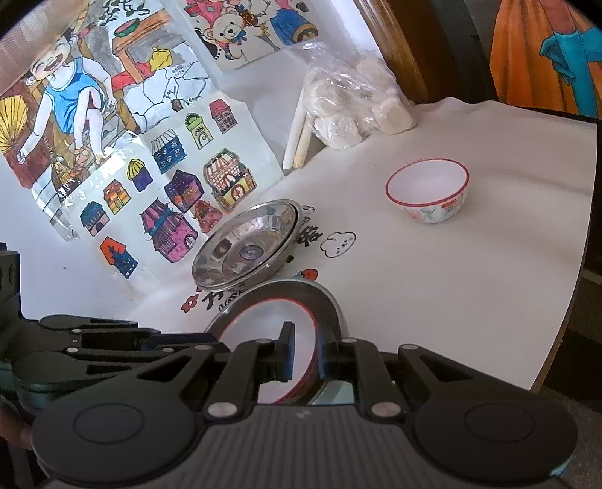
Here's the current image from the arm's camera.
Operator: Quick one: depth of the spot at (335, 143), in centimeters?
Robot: 50.6 cm
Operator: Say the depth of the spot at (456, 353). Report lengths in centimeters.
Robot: 16.5 cm
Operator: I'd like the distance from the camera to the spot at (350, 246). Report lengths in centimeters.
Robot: 30.1 cm
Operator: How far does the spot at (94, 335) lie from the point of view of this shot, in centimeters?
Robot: 15.0 cm
